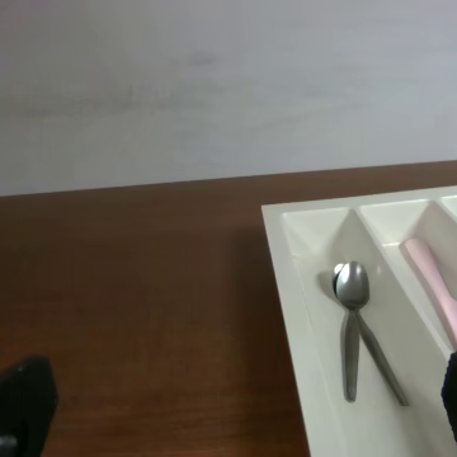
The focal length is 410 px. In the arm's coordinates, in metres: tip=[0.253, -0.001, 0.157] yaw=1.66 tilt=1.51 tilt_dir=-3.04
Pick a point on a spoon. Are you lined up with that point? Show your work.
Spoon: at (351, 283)
Where the gripper would land if lowered vertically: below the image
Offset right in the image ≈ 0.075 m
Offset up in the image ≈ 0.222 m
Image right, in the arm's axes = (cos(yaw), sin(yaw)) = (cos(1.66), sin(1.66)) = (-0.089, 0.996)
Image up, in the arm's axes = (-sin(yaw), cos(yaw)) = (-0.996, -0.089)
Move = offset right × image right + offset up × image up = 0.075 × (-0.089, 0.996) + 0.222 × (-0.996, -0.089) = (-0.228, 0.055) m
New position = tip + move = (0.253, -0.001) + (-0.228, 0.055) = (0.025, 0.054) m
Distance to move = √((-0.228)² + 0.055²) = 0.235 m
Lined up (within 0.02 m)? 0.235 ≥ 0.02, so no
